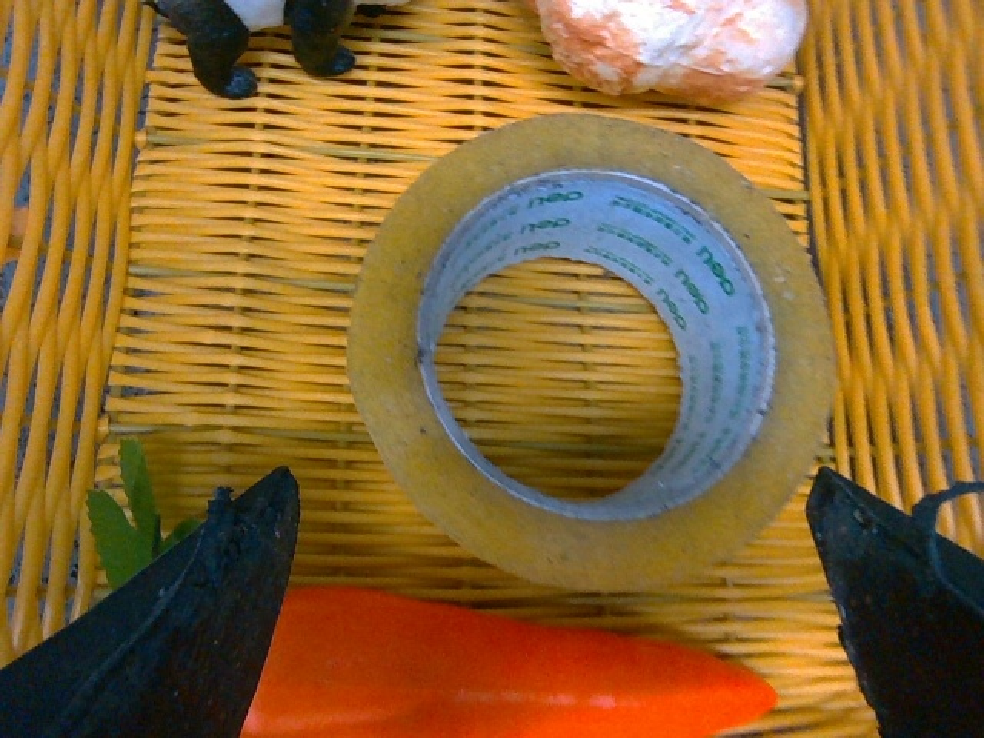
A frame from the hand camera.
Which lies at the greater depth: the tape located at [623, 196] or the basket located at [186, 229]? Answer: The basket.
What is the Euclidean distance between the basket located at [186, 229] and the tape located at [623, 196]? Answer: 12.8 cm.
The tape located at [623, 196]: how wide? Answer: 10.8 cm.
